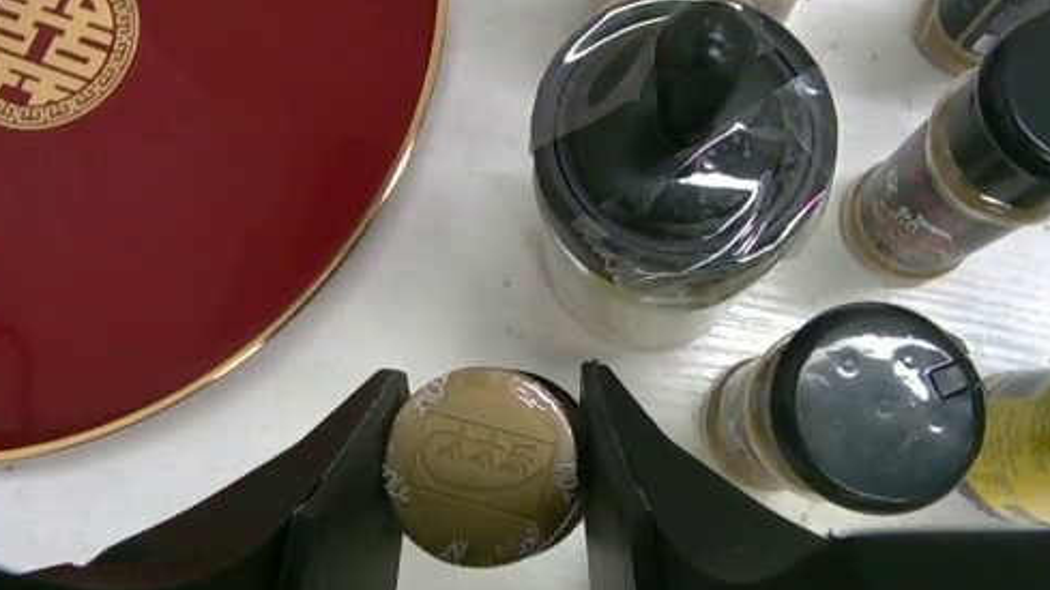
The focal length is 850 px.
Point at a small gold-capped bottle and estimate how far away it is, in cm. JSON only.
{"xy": [482, 466], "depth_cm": 11.6}
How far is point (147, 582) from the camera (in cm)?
5.7
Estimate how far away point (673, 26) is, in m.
0.14
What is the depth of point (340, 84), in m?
0.29
